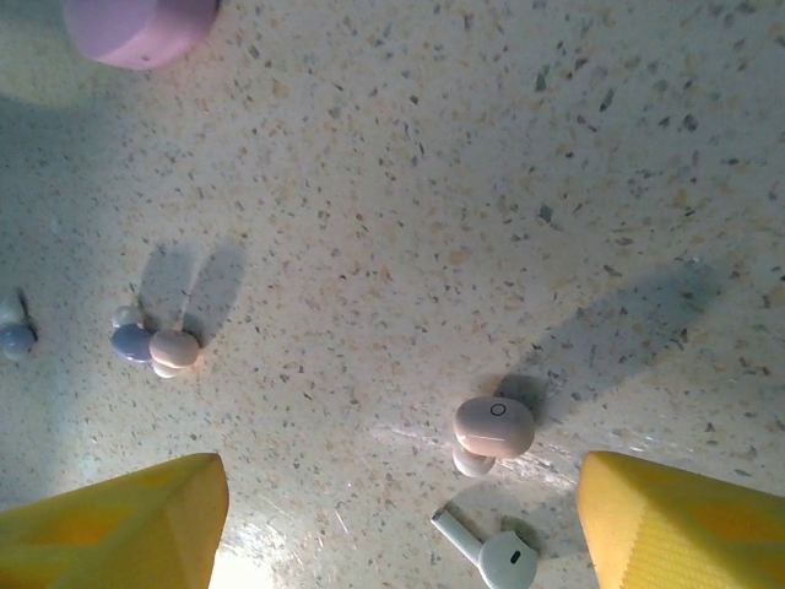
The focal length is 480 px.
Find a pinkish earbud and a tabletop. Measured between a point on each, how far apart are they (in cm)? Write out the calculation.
Pinkish earbud: at (493, 427), depth ≈ 12.6 cm
Tabletop: at (405, 184), depth ≈ 13.9 cm
Difference across the image ≈ 7.1 cm
Depth difference = 13.9 − 12.6 = 1.3 cm
Distance = √(difference across the image² + depth difference²) = √(7.1² + 1.3²) = 7.2 cm
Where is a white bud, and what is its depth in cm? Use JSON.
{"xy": [493, 560], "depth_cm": 13.3}
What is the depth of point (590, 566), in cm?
12.9
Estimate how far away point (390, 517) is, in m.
0.163
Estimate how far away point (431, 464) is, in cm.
15.1
